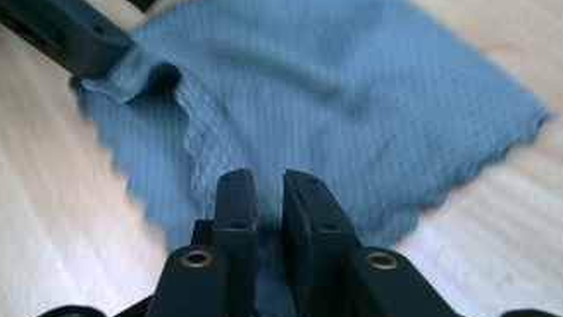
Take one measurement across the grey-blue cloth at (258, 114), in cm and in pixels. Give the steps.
Actual size ≈ 16.4 cm
Edges: (88, 116), (546, 112)
Apparent size = √((546 - 88)² + (116 - 112)²) = 458 px
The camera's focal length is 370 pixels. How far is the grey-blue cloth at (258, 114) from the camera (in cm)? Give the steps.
Depth = focal length · actual size / apparent size = 370 · 16.4 / 458 = 13.2 cm
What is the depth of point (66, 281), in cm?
12.3
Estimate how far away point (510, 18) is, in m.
0.14
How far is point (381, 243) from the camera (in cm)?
10.1
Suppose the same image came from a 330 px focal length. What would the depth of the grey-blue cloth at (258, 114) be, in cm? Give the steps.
Depth = focal length · actual size / apparent size = 330 · 16.4 / 458 = 11.8 cm
